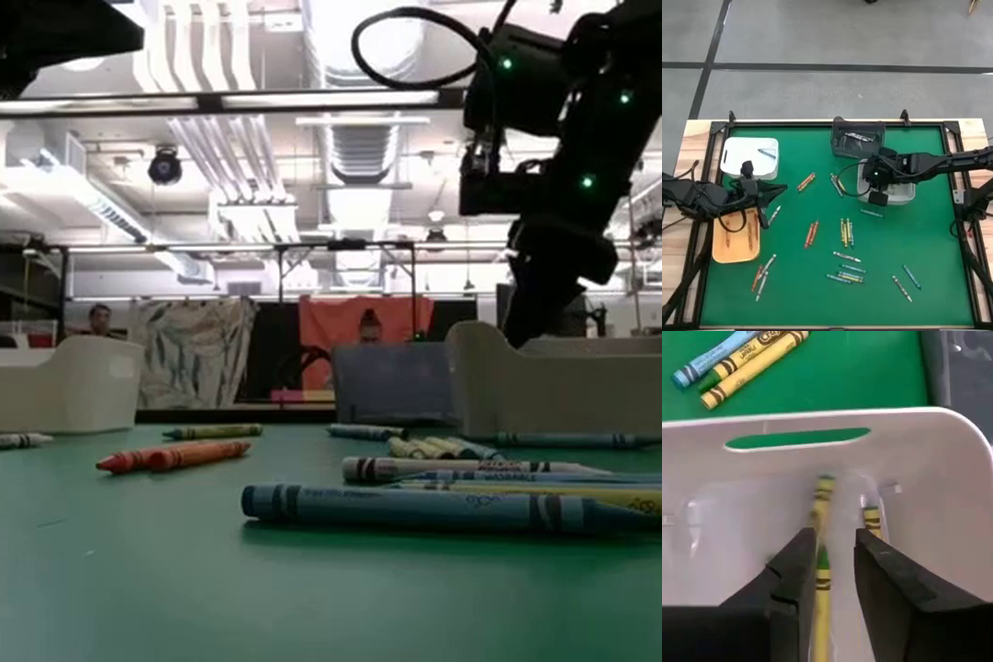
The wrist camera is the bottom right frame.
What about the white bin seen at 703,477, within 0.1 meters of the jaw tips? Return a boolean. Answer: True
